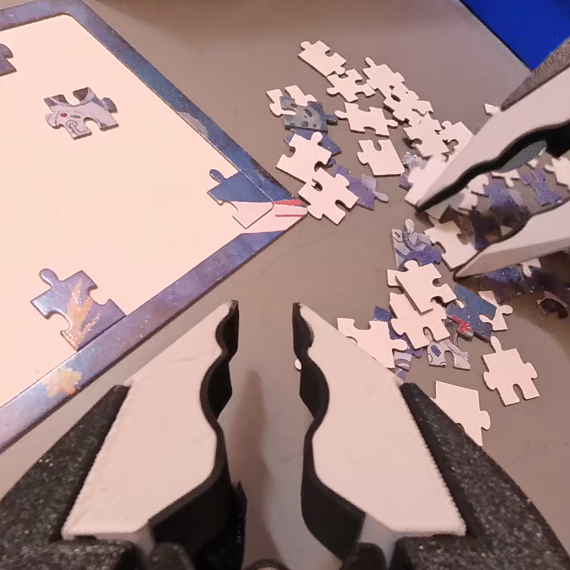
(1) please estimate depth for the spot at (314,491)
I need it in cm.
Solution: Approximately 6.7 cm
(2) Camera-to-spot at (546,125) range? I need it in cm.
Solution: Approximately 22.2 cm
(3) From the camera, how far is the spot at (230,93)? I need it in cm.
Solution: Approximately 27.8 cm
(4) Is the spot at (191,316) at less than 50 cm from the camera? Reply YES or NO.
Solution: YES
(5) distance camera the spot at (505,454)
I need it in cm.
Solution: Approximately 19.7 cm
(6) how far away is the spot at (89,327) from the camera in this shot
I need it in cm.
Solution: Approximately 17.0 cm
